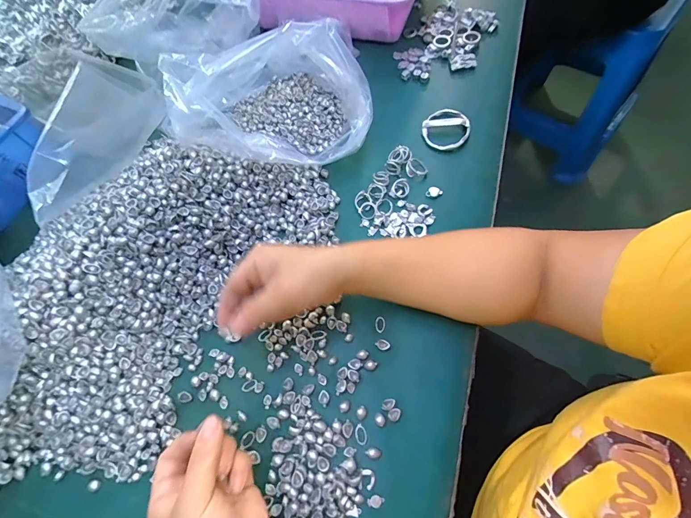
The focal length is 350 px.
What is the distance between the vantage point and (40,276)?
0.341 metres

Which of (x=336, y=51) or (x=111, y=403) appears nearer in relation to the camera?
(x=111, y=403)

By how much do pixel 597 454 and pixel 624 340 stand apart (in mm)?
81

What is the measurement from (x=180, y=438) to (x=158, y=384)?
4.19 inches

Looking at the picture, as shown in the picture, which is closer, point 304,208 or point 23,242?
point 304,208

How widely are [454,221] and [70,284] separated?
407mm

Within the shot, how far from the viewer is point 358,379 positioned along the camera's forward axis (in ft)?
1.102

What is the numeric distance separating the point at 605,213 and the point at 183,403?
54.24 inches

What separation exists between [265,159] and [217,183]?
0.209 feet

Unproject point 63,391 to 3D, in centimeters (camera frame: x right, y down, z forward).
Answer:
(-27.3, 12.9, 33.7)

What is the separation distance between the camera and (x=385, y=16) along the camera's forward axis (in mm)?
476

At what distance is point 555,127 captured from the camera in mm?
968

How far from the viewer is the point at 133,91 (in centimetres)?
54.3

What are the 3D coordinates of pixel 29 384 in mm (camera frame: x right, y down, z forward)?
(-302, 120, 333)

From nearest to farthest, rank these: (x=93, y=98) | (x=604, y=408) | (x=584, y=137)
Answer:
(x=604, y=408)
(x=93, y=98)
(x=584, y=137)

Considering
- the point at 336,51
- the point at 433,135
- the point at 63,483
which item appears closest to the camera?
the point at 63,483

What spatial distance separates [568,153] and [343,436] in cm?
111.7

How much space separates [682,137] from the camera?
107.0 cm

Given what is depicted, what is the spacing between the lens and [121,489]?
12.64 inches

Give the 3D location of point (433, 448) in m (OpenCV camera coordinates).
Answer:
(0.077, 0.166, 0.304)

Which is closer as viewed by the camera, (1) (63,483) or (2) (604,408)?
(2) (604,408)

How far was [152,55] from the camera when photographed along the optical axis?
1.621 feet

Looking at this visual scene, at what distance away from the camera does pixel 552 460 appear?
0.806 ft
